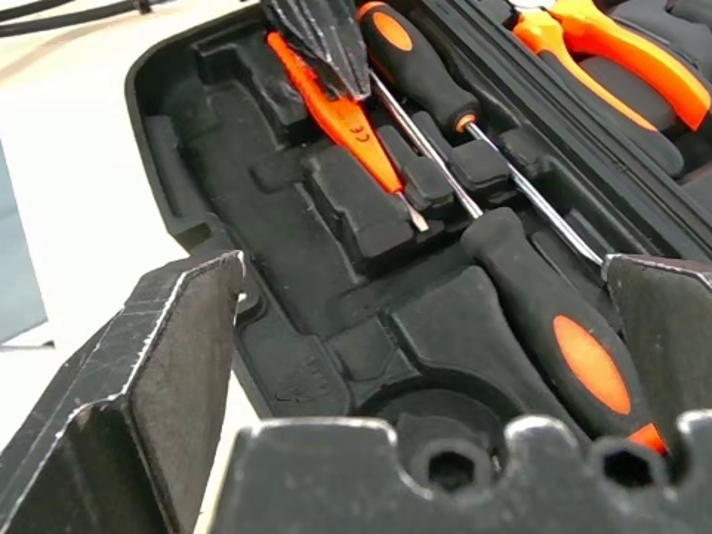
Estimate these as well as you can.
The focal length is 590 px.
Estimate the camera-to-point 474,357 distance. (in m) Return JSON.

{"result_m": 0.179}

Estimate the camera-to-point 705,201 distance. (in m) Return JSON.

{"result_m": 0.202}

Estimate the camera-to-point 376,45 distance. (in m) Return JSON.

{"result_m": 0.259}

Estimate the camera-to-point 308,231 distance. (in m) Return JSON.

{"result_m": 0.230}

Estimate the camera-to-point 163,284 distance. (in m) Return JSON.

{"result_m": 0.079}

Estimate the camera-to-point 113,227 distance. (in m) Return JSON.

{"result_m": 0.241}

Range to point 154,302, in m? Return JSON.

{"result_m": 0.074}

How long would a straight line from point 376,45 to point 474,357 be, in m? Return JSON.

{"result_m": 0.151}

